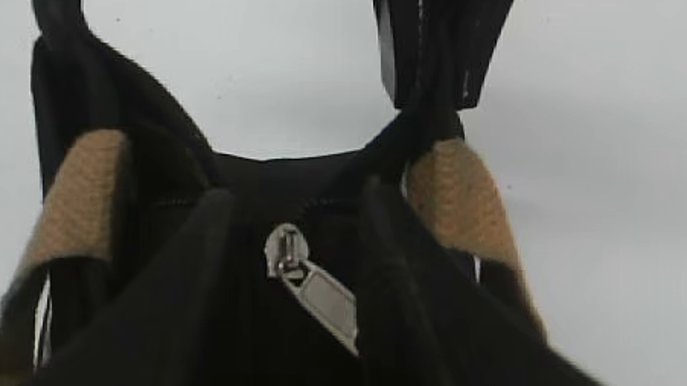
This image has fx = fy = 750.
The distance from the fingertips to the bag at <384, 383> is 3cm.
